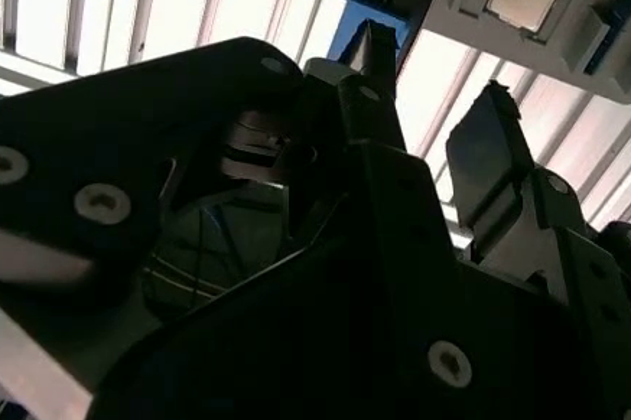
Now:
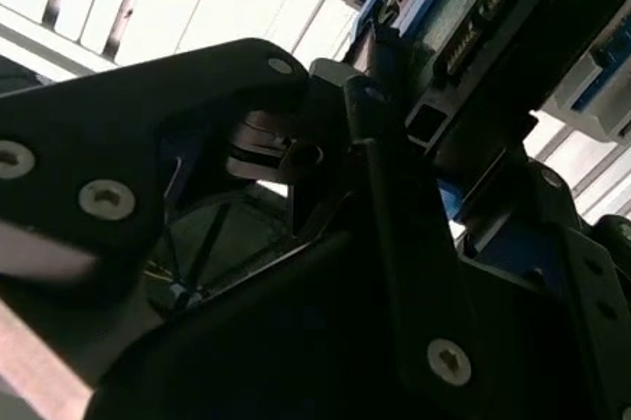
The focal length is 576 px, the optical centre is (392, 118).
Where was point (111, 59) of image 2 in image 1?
hidden
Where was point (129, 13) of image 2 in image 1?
[141, 46]
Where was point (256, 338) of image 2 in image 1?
on the gripper
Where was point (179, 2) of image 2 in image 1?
[185, 26]
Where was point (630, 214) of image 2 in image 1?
out of view
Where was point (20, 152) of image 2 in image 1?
on the gripper
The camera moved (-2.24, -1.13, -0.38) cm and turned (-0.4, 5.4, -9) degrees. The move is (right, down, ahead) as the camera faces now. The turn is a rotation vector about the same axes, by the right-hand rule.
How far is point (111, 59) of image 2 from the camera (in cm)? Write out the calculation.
Match in image 1: hidden, so can't triangulate
Depth by eye ≈ 37.4 cm
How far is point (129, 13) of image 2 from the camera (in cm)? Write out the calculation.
Match in image 1: (141, 46)
Lens distortion: small
Without the rotation = (141, 46) rotated by (0.4, -5.4, 9) degrees = (89, -6)
Shift in x = 89 - 129 = -40 px
Pixels from centre = 89 - 392 = -303 px
Depth = (focal length * move right - pixels from centre * move ahead) / shift = (576 * (-2.24) - (-303) * (-0.38)) / (-40) = (-1290.24 - 115.14) / (-40) = -1405.38 / (-40) = 35.1 cm
